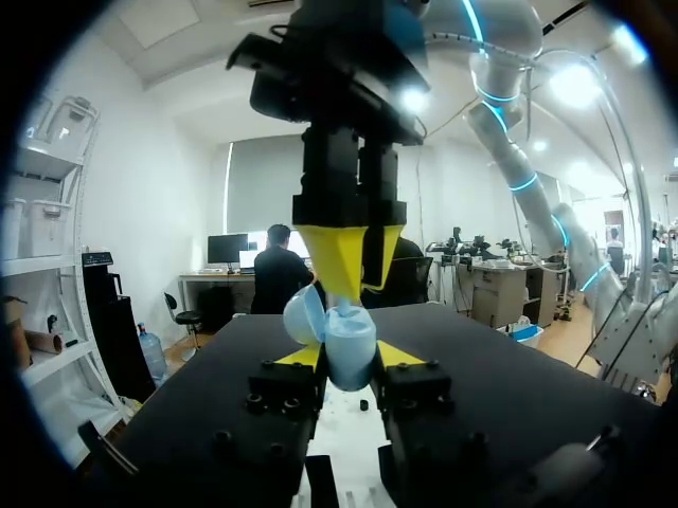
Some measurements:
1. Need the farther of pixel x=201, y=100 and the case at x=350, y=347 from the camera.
Pixel x=201, y=100
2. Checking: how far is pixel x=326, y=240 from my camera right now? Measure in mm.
About 88 millimeters
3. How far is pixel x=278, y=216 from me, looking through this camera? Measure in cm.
About 259.8 centimeters
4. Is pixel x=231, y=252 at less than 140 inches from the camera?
Yes
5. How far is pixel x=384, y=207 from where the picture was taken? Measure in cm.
About 11.4 centimeters
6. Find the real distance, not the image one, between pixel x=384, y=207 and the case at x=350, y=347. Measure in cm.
About 7.1 centimeters
